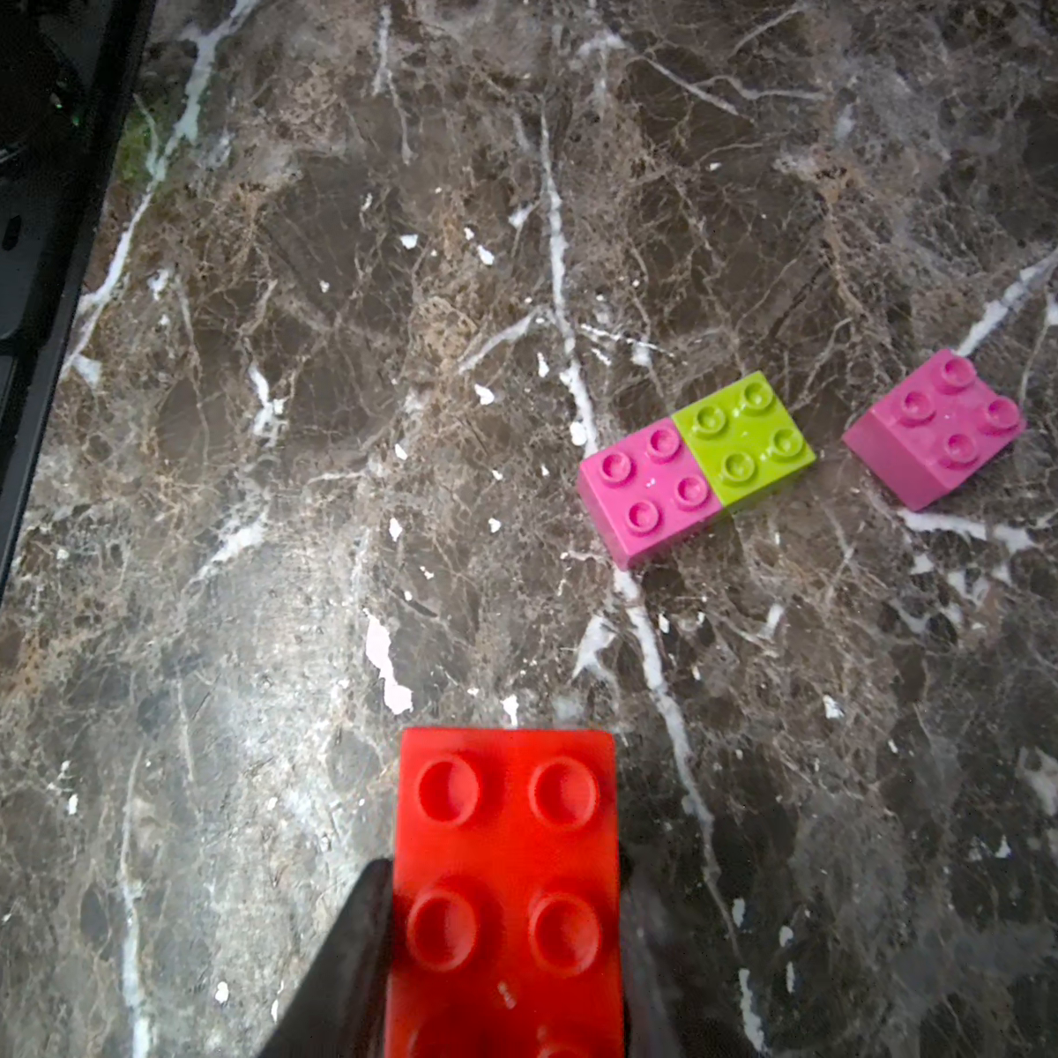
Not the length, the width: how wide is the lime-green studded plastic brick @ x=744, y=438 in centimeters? 3.1
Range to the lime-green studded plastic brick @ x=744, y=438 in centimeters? 17.9
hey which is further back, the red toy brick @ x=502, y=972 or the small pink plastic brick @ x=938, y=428 small pink plastic brick
